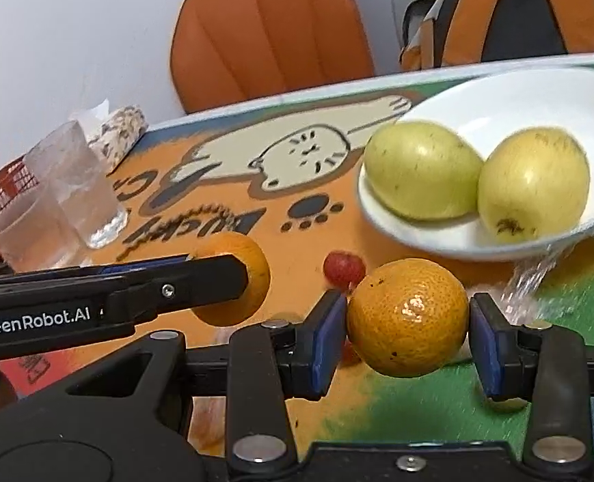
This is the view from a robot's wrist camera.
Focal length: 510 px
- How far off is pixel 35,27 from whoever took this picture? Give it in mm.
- About 898 mm
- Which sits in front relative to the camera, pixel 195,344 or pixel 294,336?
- Pixel 294,336
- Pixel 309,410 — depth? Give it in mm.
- About 266 mm
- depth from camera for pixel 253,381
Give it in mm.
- About 81 mm
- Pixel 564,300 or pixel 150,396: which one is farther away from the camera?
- Pixel 564,300
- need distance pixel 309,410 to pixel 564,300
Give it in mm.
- About 147 mm
